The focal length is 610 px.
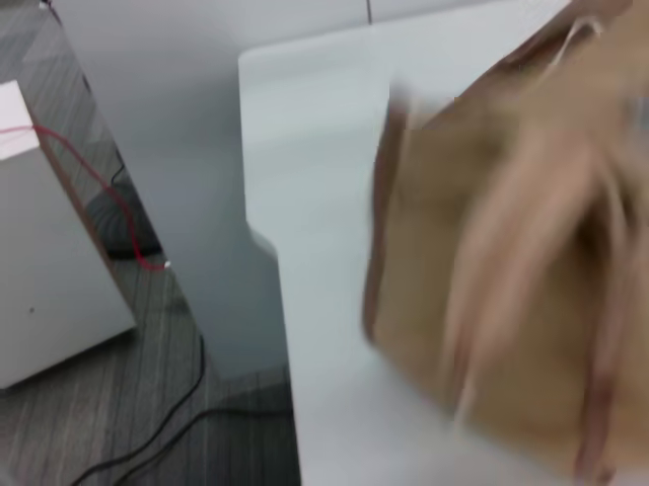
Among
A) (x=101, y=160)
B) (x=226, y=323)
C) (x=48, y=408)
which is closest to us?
(x=226, y=323)

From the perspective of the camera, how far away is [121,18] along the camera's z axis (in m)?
0.80

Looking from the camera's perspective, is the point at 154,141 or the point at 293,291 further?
the point at 154,141

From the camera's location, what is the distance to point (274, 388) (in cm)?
137.5

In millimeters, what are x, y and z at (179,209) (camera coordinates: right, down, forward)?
(-246, -58, 1002)

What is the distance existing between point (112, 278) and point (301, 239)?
3.310 ft

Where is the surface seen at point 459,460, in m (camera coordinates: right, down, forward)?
(0.074, 0.125, 0.358)

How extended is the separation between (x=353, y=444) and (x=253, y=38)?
0.63 meters

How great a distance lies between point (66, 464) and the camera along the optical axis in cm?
131.1

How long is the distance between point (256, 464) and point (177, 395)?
269mm

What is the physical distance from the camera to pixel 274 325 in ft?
4.05

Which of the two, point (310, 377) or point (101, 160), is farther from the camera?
point (101, 160)

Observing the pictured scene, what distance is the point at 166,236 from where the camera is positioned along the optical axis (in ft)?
3.40

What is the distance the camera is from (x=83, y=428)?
137.0 cm

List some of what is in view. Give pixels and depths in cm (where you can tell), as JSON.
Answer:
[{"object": "white box", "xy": [51, 254], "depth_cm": 131.8}, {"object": "bag", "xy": [507, 254]}]

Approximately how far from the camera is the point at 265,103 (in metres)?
0.73

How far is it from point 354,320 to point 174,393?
41.91 inches

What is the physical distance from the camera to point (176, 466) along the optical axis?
1.27 meters
